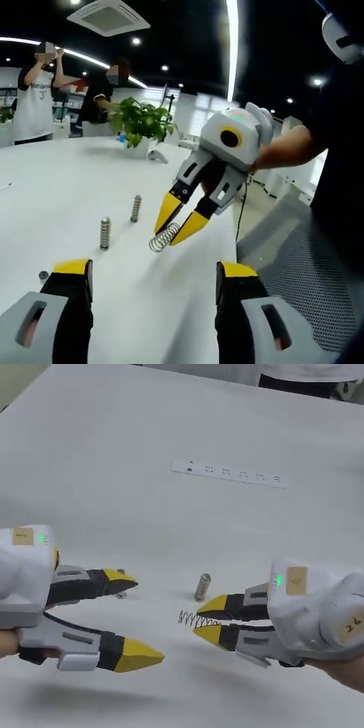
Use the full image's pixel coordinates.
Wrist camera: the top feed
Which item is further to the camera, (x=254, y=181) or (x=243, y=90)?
(x=254, y=181)

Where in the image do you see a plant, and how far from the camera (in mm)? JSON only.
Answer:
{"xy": [143, 122], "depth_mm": 770}

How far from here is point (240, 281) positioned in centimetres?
7.7

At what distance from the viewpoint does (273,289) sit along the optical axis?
0.606 ft

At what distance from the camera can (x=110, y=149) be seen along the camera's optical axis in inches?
36.13

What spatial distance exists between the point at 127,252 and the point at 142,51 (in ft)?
14.648

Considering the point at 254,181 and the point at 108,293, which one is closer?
the point at 108,293

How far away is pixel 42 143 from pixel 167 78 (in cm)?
458.1

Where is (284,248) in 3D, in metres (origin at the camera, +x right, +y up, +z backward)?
(0.195, -0.119, -0.234)

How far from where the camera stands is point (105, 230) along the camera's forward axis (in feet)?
0.682

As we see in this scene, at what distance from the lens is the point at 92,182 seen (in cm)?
42.7

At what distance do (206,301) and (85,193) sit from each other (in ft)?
1.193

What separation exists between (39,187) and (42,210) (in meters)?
0.119

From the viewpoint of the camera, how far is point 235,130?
16.7cm

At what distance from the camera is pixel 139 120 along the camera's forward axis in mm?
766

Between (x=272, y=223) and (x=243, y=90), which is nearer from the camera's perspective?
(x=272, y=223)

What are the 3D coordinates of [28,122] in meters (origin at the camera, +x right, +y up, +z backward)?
(-1.027, 0.437, -0.660)

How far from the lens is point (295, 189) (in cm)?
291.7
